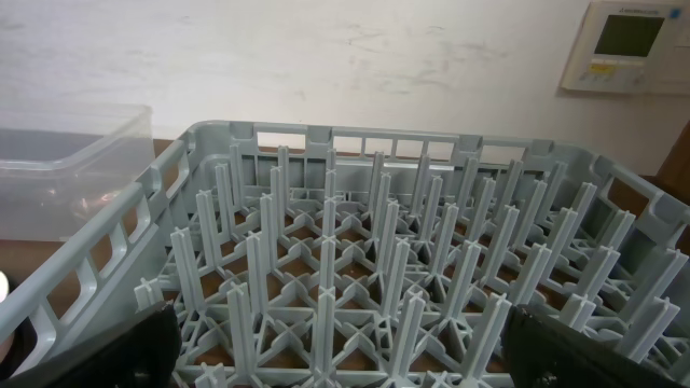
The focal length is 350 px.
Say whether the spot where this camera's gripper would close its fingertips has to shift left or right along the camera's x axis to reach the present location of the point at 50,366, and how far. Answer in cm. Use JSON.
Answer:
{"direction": "left", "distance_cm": 5.0}

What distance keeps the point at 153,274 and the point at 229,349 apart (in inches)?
4.14

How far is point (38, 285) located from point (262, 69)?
1.492ft

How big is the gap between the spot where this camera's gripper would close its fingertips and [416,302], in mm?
127

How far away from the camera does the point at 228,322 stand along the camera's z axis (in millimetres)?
269

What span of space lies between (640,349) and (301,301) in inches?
9.78

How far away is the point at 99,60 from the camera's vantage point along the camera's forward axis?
1.840 ft

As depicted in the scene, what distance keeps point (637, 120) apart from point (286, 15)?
616mm

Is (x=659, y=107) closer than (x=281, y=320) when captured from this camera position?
No

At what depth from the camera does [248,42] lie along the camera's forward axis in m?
0.55

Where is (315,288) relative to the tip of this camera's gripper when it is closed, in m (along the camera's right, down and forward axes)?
(-0.024, 0.052, 0.226)

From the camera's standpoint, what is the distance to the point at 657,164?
2.093ft

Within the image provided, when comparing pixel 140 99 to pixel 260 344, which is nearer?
pixel 260 344

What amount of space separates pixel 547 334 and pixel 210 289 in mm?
292

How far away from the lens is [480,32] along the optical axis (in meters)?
0.54

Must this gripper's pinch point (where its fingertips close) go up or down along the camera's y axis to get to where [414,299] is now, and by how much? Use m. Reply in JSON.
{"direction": "down", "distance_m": 0.028}

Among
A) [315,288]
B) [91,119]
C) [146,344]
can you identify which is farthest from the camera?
[91,119]

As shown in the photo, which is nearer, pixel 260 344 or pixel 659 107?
pixel 260 344

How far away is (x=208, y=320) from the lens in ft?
0.87

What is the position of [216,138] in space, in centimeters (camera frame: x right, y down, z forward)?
(-15.5, -6.7, 43.1)

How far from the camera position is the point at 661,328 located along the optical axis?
0.730 feet

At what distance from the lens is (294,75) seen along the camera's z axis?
570 mm

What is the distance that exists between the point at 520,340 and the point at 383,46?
532mm

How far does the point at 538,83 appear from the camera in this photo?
0.57 metres

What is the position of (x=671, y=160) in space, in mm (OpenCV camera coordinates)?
(584, -59, 616)

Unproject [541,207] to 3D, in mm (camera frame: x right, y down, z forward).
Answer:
(254, 18, 442)

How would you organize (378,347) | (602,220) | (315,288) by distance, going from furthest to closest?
(602,220), (315,288), (378,347)
